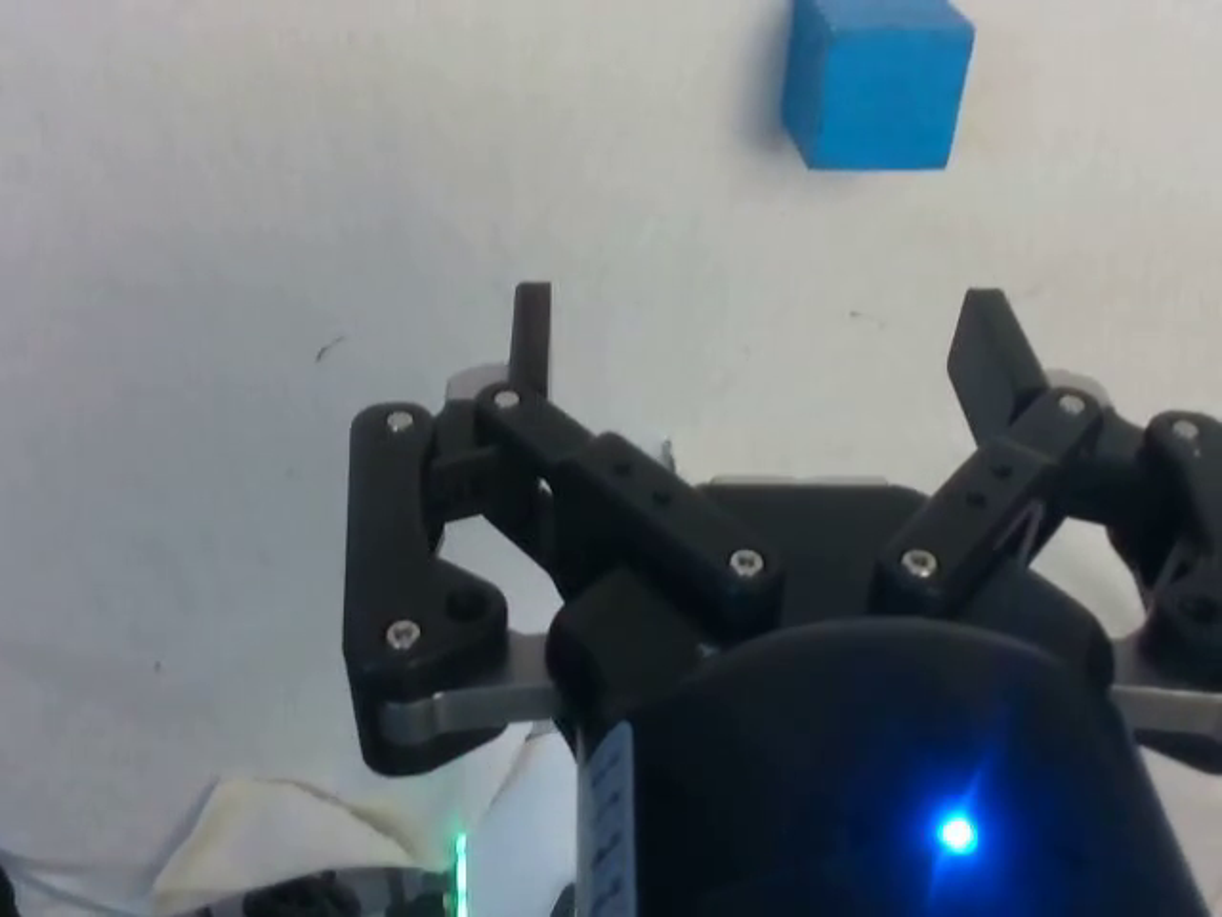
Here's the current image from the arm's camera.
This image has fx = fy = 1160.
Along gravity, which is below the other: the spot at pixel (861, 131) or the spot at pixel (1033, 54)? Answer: the spot at pixel (1033, 54)
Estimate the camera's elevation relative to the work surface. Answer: 43 cm
